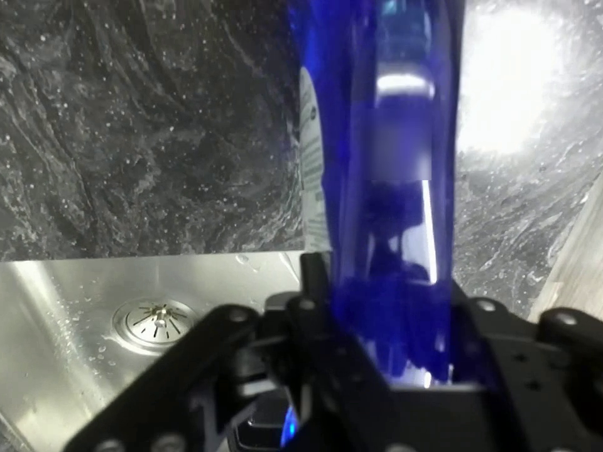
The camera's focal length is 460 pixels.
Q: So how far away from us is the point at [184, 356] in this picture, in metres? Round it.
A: The depth is 0.10 m.
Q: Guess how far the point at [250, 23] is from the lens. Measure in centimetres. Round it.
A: It's about 22 cm away.
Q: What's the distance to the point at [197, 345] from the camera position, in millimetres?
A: It's about 105 mm away.
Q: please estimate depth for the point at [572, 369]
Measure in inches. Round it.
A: Roughly 5 in.
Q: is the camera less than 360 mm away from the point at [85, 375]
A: no
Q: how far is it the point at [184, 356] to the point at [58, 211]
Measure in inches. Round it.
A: Roughly 9 in in a straight line.
